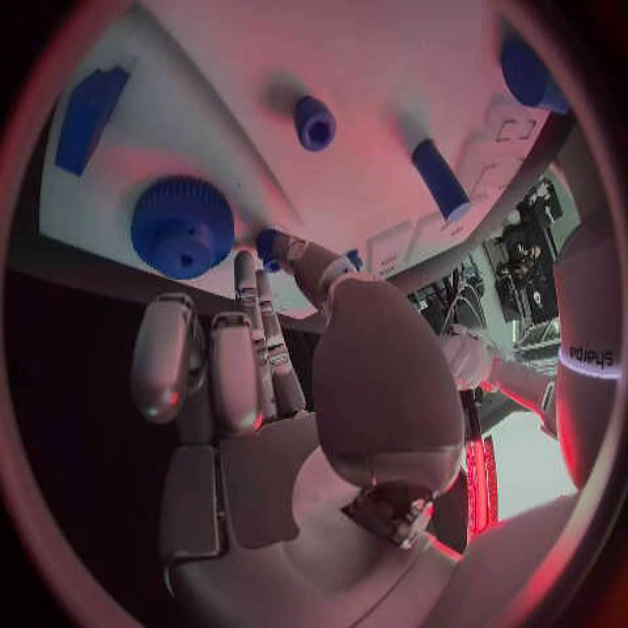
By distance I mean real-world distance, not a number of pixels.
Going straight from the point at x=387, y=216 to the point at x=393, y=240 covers 3.3 centimetres.
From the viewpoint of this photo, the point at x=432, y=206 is 14.5 centimetres away.
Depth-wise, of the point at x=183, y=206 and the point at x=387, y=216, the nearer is the point at x=183, y=206.
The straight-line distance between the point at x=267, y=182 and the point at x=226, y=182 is 2.2 centimetres.
